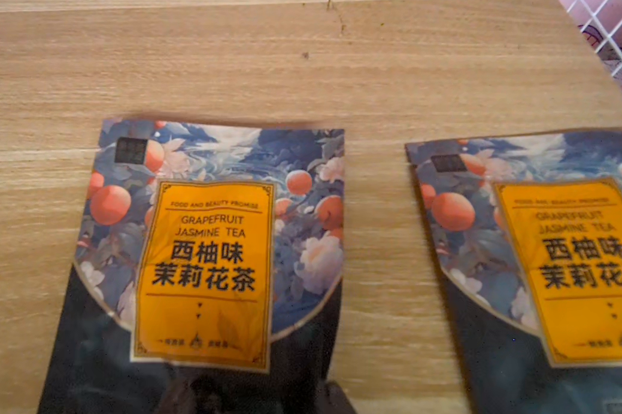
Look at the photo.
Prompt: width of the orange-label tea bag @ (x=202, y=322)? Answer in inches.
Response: 1.5

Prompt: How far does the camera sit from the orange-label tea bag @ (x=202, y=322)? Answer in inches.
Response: 4.1

